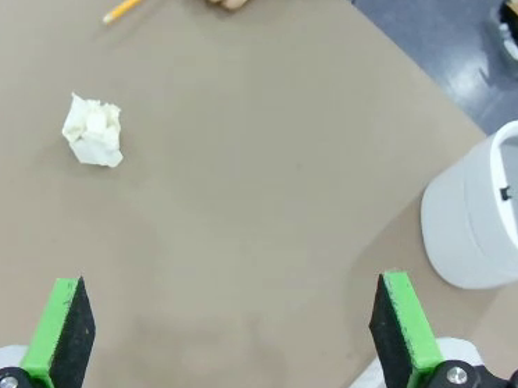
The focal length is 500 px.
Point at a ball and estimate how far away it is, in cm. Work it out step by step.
Pixel: (95, 132)
Edge pixels: (86, 163), (103, 103)
Apparent size = √((103 - 86)² + (163 - 103)²) = 62 px
True size ≈ 6.0 cm
Depth = focal length × true size / apparent size = 500 × 6.0 / 62 = 48.4 cm
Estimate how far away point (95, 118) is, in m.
0.45
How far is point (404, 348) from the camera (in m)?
0.10
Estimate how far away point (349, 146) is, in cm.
52.2
